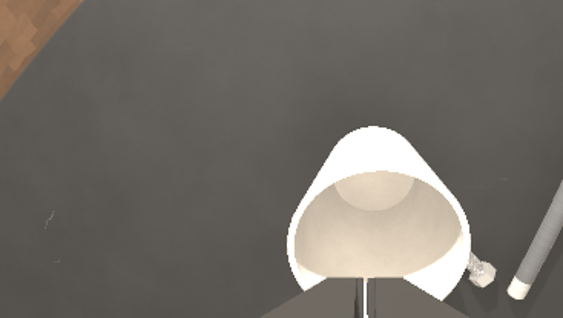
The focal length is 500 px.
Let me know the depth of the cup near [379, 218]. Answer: 30.4 cm
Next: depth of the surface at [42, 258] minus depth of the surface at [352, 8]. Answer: 9.7 cm
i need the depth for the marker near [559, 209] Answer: 28.5 cm
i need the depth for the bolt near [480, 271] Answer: 30.9 cm
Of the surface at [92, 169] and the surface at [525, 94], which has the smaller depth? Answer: the surface at [525, 94]
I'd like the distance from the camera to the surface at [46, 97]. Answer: 32.7 cm
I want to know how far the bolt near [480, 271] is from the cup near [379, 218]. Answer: 8.1 cm
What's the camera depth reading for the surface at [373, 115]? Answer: 29.7 cm
